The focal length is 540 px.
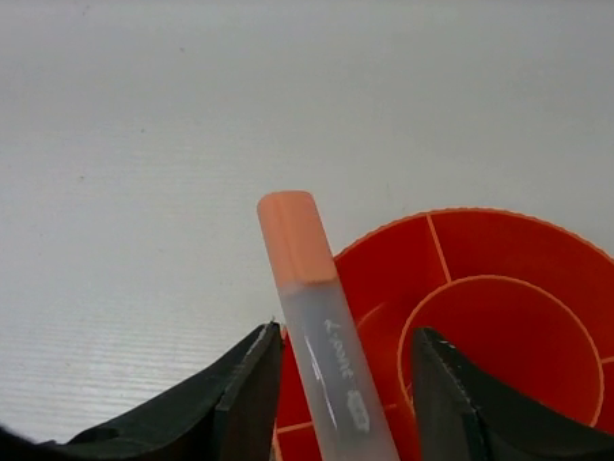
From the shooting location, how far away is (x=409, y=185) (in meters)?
0.342

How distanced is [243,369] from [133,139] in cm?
30.8

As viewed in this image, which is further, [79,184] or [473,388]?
[79,184]

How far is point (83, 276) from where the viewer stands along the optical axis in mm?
327

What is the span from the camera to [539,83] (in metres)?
0.380

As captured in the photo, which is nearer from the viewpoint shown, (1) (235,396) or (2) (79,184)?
(1) (235,396)

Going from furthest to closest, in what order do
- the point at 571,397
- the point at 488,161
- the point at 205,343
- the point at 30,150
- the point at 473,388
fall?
the point at 30,150, the point at 488,161, the point at 205,343, the point at 571,397, the point at 473,388

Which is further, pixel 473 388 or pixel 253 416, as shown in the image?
pixel 253 416

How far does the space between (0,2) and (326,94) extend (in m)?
0.304

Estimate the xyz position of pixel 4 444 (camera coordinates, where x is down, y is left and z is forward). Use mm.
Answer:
(16, 23, 41)

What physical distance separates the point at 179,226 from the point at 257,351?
22.8cm

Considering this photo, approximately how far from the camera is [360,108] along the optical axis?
0.381m

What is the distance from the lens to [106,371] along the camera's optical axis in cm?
29.3

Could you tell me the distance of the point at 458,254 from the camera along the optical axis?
0.762ft

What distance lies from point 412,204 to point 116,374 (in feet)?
0.649

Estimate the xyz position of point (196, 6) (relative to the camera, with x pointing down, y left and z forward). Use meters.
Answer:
(-0.184, 0.090, 0.457)

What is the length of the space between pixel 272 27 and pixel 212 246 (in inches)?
7.95

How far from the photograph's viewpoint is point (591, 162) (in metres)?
0.339

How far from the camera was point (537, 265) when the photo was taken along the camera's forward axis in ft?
0.726

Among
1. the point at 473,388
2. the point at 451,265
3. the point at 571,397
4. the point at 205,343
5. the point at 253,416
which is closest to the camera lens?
the point at 473,388

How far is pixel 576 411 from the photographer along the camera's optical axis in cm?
16.5

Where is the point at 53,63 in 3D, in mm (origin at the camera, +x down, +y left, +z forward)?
(-129, 196, 435)

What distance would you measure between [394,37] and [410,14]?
3.1 cm
